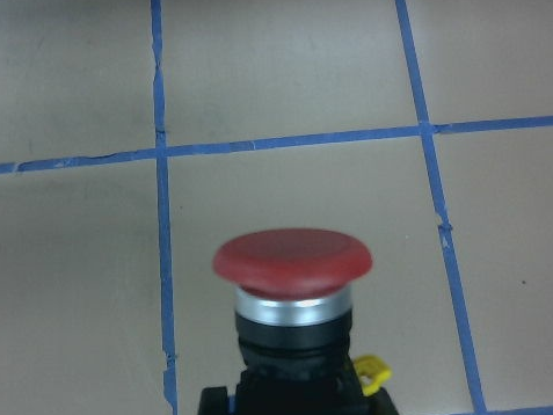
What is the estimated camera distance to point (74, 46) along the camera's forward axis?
51.6 cm

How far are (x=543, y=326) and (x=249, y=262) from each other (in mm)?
393

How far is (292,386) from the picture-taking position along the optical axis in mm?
132

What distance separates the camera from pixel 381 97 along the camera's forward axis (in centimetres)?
50.3

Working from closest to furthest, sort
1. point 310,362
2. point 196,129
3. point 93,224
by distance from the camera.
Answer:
point 310,362
point 93,224
point 196,129

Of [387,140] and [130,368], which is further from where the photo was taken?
[387,140]

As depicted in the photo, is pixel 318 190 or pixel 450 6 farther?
pixel 450 6

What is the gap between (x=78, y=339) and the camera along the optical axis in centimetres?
42.9

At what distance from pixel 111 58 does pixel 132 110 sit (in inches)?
2.39

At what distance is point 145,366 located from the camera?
16.66 inches

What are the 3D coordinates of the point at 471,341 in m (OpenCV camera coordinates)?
(0.156, 0.108, 0.434)

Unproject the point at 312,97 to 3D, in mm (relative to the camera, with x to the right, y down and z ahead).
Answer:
(33, -101, 502)

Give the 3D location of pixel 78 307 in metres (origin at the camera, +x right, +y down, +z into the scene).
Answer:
(-0.165, 0.083, 0.437)

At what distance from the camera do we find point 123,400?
1.361ft

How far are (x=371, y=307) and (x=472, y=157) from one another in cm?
16.5

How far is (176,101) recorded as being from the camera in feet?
1.636

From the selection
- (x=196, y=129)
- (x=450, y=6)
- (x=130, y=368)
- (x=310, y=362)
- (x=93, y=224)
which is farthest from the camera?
(x=450, y=6)

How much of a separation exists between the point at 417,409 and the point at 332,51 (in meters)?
0.327

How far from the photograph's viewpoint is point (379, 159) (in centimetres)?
48.3

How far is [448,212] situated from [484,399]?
15.3 centimetres

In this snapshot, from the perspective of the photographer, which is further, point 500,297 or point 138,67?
point 138,67

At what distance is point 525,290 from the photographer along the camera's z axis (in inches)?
17.63

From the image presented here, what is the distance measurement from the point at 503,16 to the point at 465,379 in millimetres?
344
